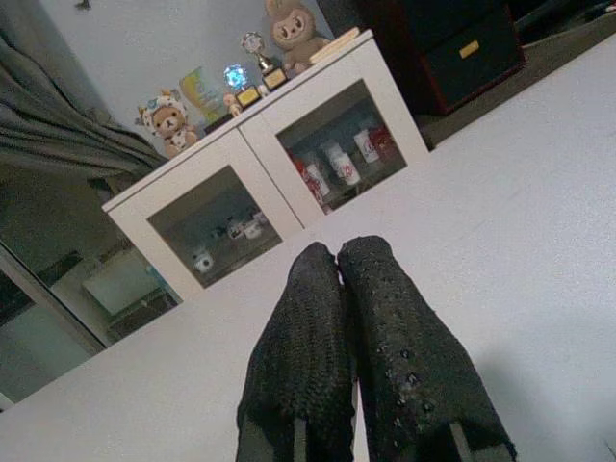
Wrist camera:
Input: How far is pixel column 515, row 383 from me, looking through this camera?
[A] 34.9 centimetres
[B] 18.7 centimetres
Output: B
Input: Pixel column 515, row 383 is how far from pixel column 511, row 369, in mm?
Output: 9 millimetres
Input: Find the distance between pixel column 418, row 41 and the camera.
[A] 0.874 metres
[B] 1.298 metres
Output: A
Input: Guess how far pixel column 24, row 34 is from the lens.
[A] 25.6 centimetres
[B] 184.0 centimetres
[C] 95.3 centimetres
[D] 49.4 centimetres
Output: C
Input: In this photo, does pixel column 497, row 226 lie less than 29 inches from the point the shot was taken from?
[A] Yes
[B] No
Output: A
